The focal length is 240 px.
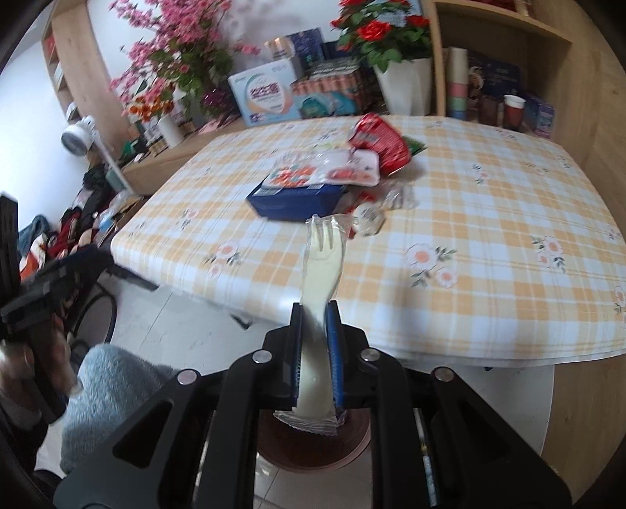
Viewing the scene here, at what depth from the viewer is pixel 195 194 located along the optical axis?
50.7 cm

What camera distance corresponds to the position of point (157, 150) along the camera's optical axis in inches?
45.13

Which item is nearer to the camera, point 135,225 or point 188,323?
point 135,225

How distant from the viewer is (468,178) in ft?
1.091

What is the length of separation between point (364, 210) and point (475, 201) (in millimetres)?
178

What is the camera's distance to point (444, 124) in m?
0.483

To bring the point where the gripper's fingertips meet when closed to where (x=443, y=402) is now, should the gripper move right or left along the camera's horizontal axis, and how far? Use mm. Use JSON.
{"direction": "right", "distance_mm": 37}

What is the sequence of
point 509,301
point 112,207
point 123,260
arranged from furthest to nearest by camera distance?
1. point 112,207
2. point 123,260
3. point 509,301

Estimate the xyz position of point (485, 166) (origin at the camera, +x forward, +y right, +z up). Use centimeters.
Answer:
(34.7, 32.1, 15.9)

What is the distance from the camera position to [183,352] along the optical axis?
0.788 meters

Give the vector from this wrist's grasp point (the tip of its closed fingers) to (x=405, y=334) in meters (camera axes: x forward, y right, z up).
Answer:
(0.088, 0.089, -0.046)

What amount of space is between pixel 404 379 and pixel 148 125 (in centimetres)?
194.0

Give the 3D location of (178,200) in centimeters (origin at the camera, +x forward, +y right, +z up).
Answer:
(51.7, -33.2, 12.5)

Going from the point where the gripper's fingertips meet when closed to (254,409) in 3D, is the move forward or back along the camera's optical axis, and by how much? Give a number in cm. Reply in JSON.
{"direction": "back", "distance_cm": 7.4}

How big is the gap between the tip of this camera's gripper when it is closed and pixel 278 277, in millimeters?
169

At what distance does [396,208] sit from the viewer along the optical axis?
323 millimetres

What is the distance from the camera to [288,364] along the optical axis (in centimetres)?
7.5

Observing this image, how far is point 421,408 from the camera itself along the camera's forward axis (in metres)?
0.063

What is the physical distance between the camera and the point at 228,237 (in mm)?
366

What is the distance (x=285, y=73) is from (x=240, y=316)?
75.5 cm

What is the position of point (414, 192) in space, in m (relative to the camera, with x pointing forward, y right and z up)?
(0.336, 0.153, 0.088)

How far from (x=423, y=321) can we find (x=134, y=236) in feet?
2.031

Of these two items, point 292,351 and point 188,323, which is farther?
point 188,323

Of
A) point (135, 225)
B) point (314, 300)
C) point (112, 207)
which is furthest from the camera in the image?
point (112, 207)

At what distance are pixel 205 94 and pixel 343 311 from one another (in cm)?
122.4

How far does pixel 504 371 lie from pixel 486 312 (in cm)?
57.2
